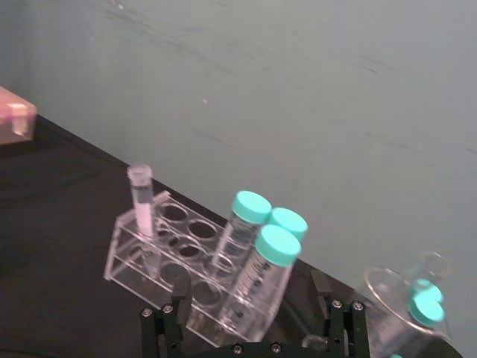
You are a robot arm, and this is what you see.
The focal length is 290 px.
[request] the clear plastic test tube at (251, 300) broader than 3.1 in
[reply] No
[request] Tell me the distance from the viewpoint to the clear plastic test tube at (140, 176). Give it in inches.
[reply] It's 9.5 in away.
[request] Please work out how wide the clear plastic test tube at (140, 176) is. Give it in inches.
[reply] Around 0.6 in across.
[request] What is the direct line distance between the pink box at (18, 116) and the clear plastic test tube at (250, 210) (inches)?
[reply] Estimated: 14.5 in.
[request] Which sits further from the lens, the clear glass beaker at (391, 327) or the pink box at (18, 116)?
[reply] My answer is the pink box.
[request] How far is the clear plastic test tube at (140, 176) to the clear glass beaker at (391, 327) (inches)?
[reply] That's roughly 9.4 in.
